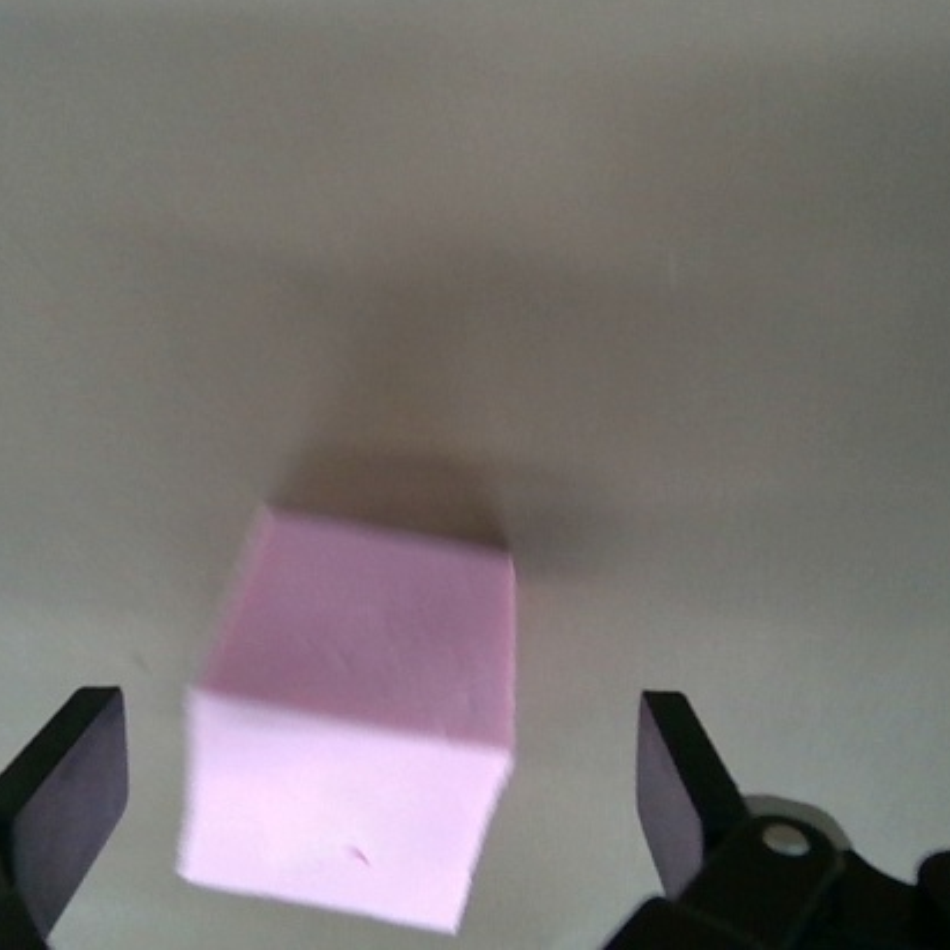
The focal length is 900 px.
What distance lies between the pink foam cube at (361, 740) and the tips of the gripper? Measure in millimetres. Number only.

4

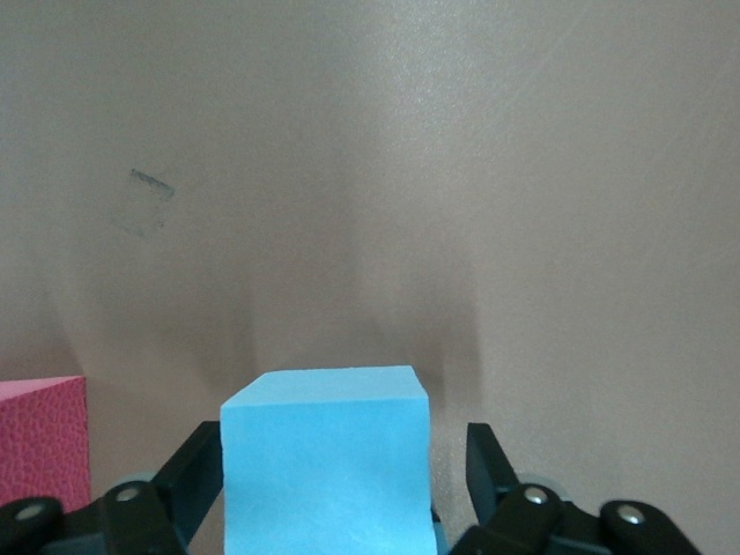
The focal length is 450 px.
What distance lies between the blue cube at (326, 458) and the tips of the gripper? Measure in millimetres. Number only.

50

